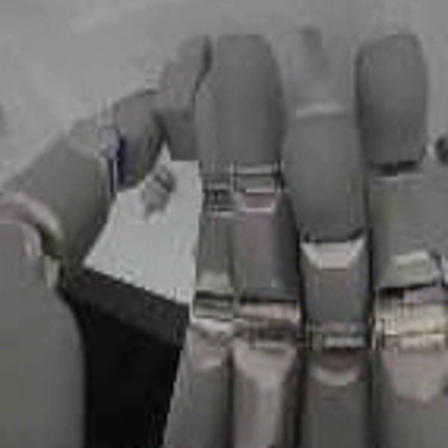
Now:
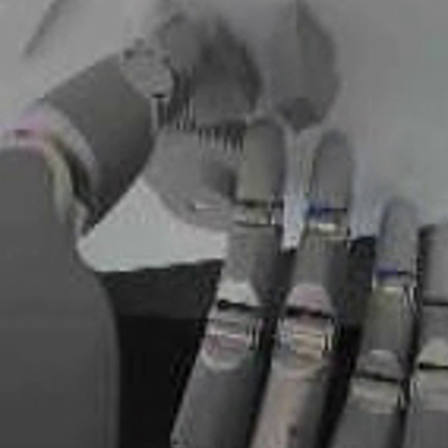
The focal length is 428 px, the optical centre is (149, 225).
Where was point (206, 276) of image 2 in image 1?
[171, 305]
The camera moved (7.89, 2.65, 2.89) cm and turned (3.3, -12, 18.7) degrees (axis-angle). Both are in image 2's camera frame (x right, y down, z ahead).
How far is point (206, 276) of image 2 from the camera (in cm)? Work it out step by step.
Same point in image 1: (171, 305)
Lens distortion: too large to triangulate
Depth by eye ≈ 36.9 cm
